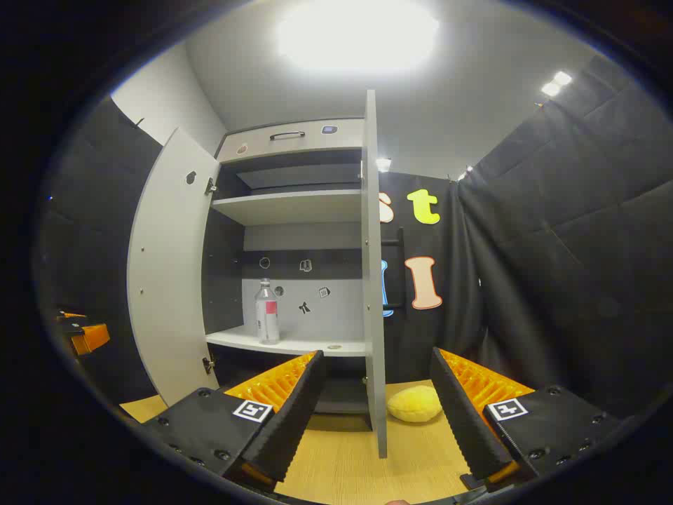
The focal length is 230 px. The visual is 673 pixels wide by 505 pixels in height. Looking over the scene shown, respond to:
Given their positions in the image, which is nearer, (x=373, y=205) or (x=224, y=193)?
(x=373, y=205)

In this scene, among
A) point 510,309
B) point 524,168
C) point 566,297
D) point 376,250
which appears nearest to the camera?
point 376,250

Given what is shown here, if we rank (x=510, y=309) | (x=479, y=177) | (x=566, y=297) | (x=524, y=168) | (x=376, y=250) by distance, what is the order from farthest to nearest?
(x=479, y=177) > (x=510, y=309) > (x=524, y=168) > (x=566, y=297) > (x=376, y=250)

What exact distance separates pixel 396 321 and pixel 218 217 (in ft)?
2.979

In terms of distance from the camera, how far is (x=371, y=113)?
0.342 m

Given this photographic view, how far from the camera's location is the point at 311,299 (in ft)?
2.803

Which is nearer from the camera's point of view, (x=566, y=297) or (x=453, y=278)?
(x=566, y=297)

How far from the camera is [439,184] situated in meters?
1.255

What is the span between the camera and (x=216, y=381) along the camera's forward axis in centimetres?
52.2

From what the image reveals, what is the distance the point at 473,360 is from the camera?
0.886 meters

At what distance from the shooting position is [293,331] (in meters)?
0.784

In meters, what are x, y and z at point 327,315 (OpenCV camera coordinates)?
(-0.040, 0.275, 0.842)

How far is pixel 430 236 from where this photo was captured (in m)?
1.129

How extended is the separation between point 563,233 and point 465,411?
85.7cm

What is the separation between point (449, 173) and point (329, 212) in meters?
1.161

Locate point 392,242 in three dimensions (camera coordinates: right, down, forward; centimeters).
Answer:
(27.7, -5.8, 109.2)

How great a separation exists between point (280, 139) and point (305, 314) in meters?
0.732

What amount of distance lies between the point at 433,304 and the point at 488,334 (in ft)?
1.218

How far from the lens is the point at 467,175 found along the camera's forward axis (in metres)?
1.114

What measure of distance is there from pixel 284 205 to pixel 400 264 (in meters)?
0.645

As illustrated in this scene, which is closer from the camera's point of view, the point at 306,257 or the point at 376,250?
the point at 376,250

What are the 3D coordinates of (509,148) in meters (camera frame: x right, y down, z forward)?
(0.803, -0.598, 0.735)

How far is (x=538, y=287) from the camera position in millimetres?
603
